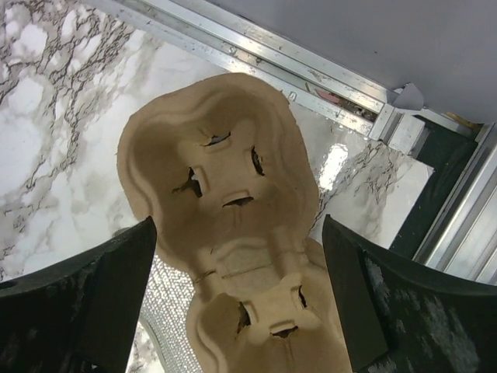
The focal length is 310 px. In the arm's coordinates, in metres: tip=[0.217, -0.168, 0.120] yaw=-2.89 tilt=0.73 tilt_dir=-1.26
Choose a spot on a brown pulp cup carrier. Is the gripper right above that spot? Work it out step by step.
Brown pulp cup carrier: pixel (213, 162)
Going straight down, the gripper lands at: (245, 206)
Offset right in the picture ≈ -0.023 m
Offset up in the picture ≈ 0.029 m
Picture right, in the arm's axes = (cos(yaw), sin(yaw)) = (cos(-2.89), sin(-2.89)) = (-0.969, -0.249)
Picture up, in the arm's axes = (-sin(yaw), cos(yaw)) = (0.249, -0.969)
Move = offset right · picture right + offset up · picture up = -0.023 · (-0.969, -0.249) + 0.029 · (0.249, -0.969) = (0.030, -0.022) m
New position = tip + move = (0.217, -0.168) + (0.030, -0.022) = (0.247, -0.190) m
Distance to move = √(0.030² + (-0.022)²) = 0.037 m
Lined up (within 0.02 m)? 0.037 ≥ 0.02, so no
